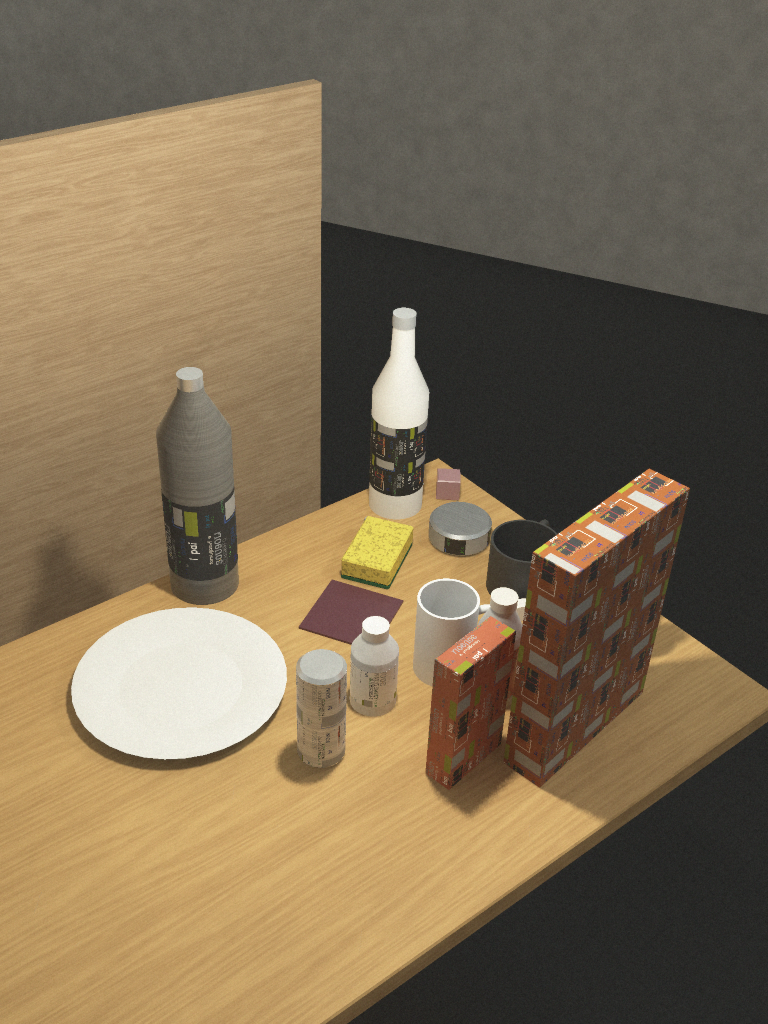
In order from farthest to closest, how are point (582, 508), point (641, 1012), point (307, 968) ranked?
point (582, 508)
point (641, 1012)
point (307, 968)

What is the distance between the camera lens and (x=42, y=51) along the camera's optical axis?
15.554 feet

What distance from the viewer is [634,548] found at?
3.835ft

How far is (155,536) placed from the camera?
192.4 cm

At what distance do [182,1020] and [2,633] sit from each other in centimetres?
92.0

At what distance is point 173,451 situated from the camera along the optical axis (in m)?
1.35

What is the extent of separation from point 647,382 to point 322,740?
2.69 meters

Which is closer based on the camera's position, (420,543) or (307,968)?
(307,968)

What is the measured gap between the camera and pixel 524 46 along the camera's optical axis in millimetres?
3953

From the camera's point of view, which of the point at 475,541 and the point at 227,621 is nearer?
the point at 227,621

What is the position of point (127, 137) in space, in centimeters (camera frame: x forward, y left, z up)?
(154.3, 33.7, 49.2)

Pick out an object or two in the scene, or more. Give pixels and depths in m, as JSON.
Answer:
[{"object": "box", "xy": [469, 701], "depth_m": 1.201}, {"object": "bottle", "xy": [399, 426], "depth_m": 1.554}]

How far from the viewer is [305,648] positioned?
1.43m

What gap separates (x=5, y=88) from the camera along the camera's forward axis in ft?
16.12

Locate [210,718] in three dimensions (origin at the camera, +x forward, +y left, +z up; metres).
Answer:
(1.327, 0.196, -0.233)

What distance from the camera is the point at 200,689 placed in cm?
136.3

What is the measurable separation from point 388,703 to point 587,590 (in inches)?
12.60

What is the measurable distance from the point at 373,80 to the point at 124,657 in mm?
3336
